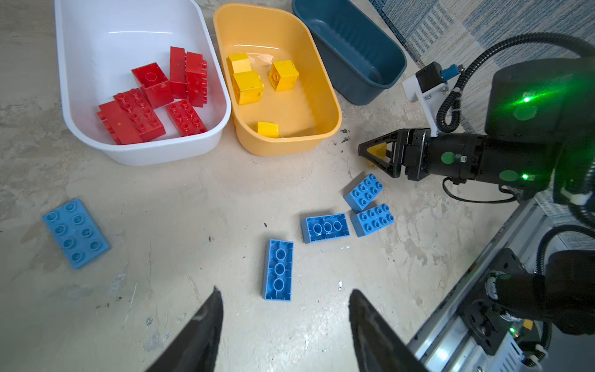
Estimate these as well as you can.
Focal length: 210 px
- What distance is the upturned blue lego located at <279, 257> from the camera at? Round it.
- 0.27 meters
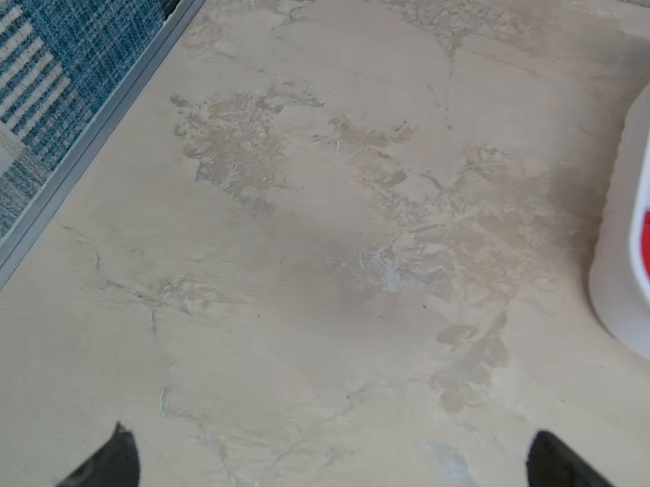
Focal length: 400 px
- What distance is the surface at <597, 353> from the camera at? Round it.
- 0.26 meters
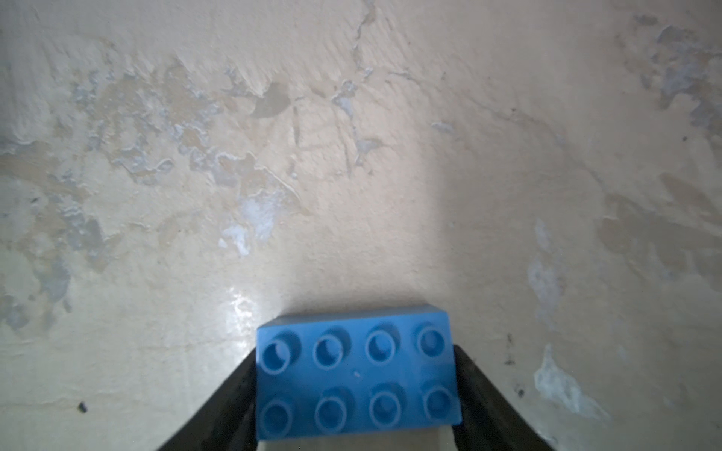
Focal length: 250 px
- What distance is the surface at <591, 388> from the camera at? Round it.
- 0.10 meters
